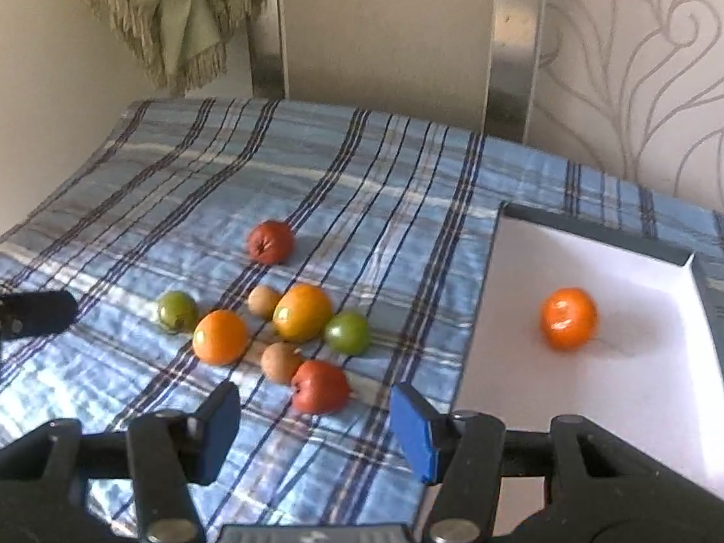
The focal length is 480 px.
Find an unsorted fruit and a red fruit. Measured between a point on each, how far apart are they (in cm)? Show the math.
Unsorted fruit: pixel (222, 337), depth ≈ 27.8 cm
Red fruit: pixel (269, 243), depth ≈ 34.8 cm
Offset in the image plane ≈ 6.3 cm
Depth offset = 34.8 - 27.8 = 7.0 cm
Straight-line distance = sqrt(offset in the image plane^2 + depth offset^2) = sqrt(6.3^2 + 7.0^2) = 9.4 cm
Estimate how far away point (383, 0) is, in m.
0.524
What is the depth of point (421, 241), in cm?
37.7
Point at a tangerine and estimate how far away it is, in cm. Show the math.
Position in the image: (305, 308)
Edge pixels: (280, 300), (324, 327)
Size in pixels = sqrt((324 - 280)^2 + (327 - 300)^2) = 52 px
Real size ≈ 3.1 cm
Depth = focal length * real size / size in pixels = 480 * 3.1 / 52 = 28.6 cm
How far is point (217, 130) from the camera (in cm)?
53.9
